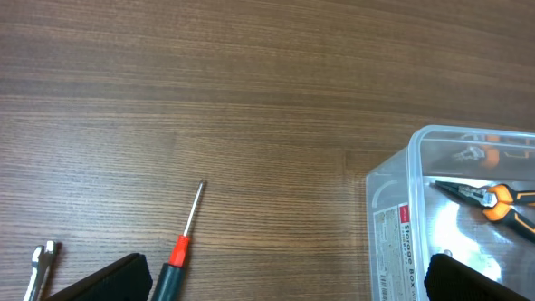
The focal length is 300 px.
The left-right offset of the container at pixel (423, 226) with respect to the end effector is 8.7 centimetres right.
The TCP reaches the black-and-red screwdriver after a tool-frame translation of 9.6 centimetres left, 11.6 centimetres down and 8.0 centimetres forward.
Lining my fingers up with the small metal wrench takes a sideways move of 18.5 centimetres left.
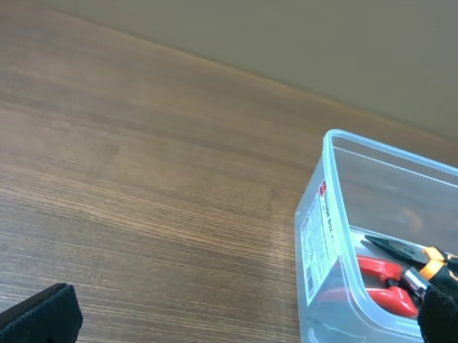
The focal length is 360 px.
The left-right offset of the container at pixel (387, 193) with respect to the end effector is 13.3 centimetres right.
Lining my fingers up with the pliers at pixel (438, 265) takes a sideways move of 18.3 centimetres right.
